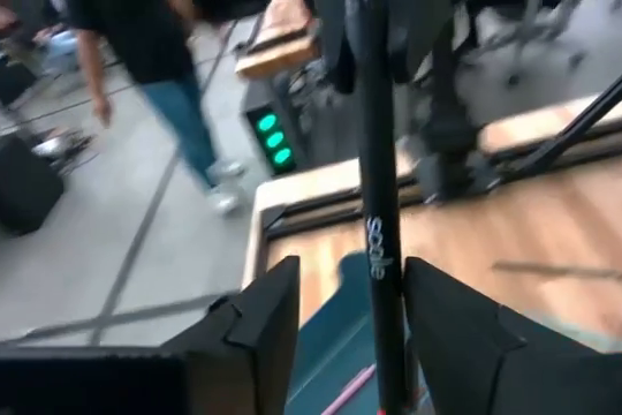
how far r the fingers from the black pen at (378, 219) approx. 0.020m
